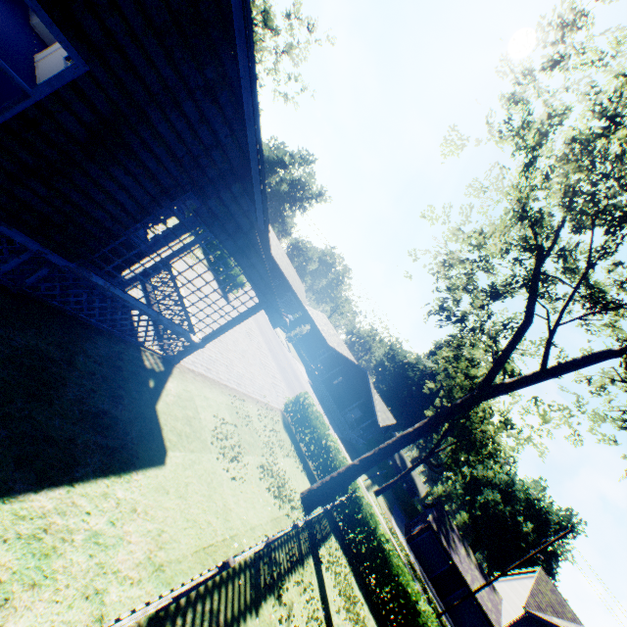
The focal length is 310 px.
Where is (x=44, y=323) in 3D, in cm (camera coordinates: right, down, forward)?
(-502, 19, 585)

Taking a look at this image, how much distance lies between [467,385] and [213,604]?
112ft

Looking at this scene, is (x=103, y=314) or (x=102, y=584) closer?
(x=102, y=584)

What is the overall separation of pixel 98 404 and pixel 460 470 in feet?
125

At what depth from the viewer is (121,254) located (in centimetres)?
667

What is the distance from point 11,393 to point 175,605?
4.16 m

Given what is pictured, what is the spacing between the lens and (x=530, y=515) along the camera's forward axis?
206ft

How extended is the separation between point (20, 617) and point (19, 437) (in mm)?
2043

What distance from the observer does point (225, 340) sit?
16.0 m

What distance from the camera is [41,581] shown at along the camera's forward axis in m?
3.63

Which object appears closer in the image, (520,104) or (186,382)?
(186,382)

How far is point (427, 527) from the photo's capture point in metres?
35.5

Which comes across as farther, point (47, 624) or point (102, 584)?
point (102, 584)

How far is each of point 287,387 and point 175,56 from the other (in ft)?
69.7

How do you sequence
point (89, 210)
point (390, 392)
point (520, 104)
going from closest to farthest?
point (89, 210), point (520, 104), point (390, 392)

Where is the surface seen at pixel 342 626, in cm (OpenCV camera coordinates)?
(90, 972, 973)

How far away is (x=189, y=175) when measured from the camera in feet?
18.3

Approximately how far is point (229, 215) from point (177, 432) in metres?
5.40

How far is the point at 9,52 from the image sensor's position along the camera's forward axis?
898cm

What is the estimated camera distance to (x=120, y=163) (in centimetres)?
492

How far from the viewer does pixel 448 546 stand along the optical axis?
33.8 meters

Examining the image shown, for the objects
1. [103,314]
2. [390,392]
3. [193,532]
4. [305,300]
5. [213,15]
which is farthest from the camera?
[305,300]

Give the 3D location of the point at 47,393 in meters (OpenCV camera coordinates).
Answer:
(-4.31, 1.29, 5.08)
